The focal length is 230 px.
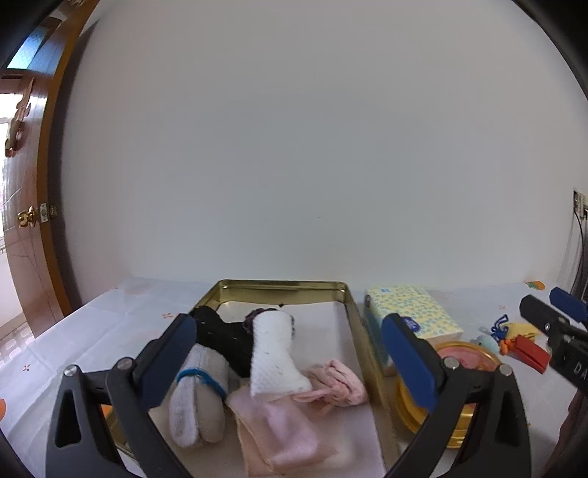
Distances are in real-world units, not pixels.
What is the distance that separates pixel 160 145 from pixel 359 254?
1.401 feet

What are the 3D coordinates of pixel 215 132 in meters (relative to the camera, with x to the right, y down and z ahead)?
(-0.129, -0.204, 0.340)

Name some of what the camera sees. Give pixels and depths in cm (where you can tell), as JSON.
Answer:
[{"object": "gold tin tray", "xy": [351, 305], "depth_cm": 26.4}, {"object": "pink bunched sock", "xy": [340, 382], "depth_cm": 15.7}, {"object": "counter", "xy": [92, 331]}, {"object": "pink folded cloth", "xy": [282, 430], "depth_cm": 11.2}]

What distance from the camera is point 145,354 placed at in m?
0.065

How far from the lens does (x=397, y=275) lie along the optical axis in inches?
14.68

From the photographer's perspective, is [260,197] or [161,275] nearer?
[260,197]

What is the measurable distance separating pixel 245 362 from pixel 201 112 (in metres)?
0.398

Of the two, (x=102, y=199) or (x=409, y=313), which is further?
(x=102, y=199)

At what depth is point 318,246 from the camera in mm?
375

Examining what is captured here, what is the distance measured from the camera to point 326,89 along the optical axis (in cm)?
30.3

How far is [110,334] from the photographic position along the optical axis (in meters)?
0.221

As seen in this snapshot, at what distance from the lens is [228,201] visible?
370mm

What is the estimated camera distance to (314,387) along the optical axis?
0.160 m

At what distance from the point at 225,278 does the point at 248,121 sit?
11.17 inches

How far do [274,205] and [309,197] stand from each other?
2.31 inches

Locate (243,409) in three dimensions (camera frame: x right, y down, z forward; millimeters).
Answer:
(-32, 111, 126)

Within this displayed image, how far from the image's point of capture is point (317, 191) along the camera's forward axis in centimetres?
35.3

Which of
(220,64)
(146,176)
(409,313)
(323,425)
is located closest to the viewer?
(323,425)
